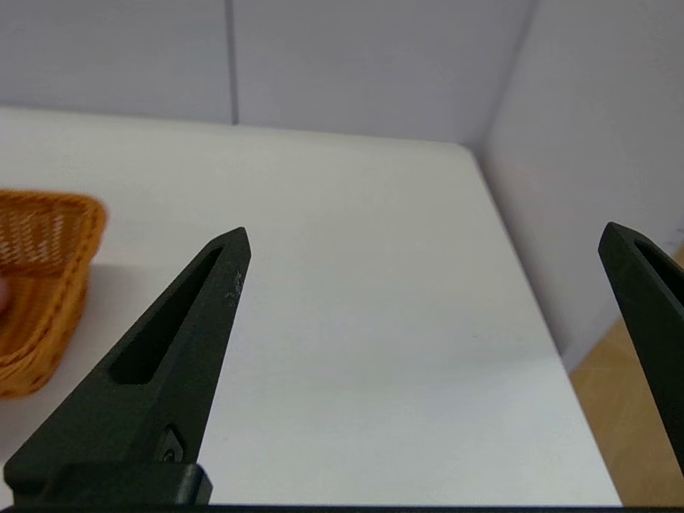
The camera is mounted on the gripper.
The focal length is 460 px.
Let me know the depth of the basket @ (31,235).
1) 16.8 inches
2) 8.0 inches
1) 16.8 inches
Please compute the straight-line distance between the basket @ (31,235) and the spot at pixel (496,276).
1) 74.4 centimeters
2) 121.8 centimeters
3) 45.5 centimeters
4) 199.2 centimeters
3) 45.5 centimeters
